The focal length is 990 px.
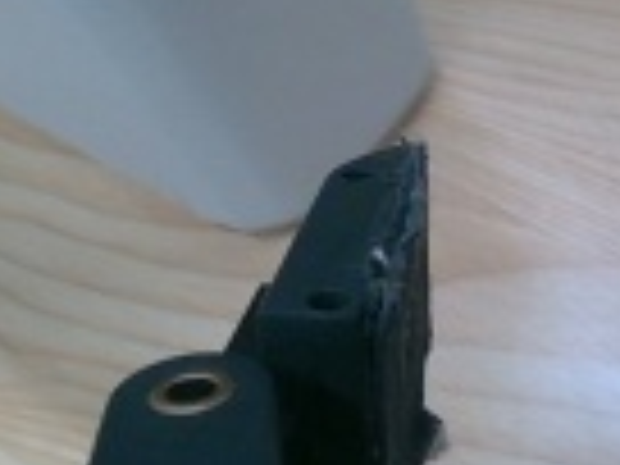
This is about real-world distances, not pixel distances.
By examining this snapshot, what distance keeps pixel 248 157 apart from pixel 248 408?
0.147 m

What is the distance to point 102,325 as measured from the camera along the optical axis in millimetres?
238

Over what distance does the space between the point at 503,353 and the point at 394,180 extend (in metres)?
0.105

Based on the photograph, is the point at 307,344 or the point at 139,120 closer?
the point at 307,344

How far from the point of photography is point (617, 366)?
184mm

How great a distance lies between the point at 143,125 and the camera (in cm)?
21.7

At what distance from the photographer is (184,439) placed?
6.9cm

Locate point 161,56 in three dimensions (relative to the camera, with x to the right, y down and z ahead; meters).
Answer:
(-0.027, -0.033, 0.195)

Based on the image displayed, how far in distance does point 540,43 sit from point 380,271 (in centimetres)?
17.2

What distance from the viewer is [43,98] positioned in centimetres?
24.8

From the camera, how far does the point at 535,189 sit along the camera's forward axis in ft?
0.705

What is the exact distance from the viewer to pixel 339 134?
8.83 inches

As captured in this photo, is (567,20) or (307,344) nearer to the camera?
(307,344)

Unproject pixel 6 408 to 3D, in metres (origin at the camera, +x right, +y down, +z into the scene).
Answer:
(-0.063, 0.038, 0.234)

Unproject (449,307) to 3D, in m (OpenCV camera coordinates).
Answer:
(0.029, 0.016, 0.206)

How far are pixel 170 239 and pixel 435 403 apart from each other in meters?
0.083

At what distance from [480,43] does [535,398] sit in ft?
0.328

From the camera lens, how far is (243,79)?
20.2 cm

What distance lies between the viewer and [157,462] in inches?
2.64

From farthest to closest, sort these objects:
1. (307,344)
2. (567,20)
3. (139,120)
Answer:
1. (567,20)
2. (139,120)
3. (307,344)

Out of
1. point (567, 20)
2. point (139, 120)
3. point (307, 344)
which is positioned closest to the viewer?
point (307, 344)

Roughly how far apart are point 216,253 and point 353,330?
0.165m
